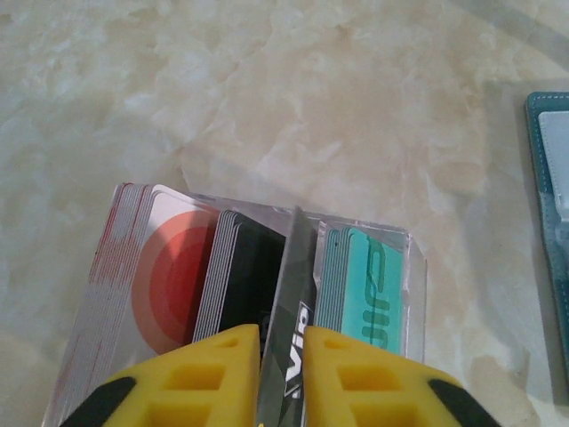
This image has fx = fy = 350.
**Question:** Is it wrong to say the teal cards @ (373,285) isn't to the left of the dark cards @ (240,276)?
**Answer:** no

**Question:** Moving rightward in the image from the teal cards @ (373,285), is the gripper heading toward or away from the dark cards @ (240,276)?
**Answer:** away from

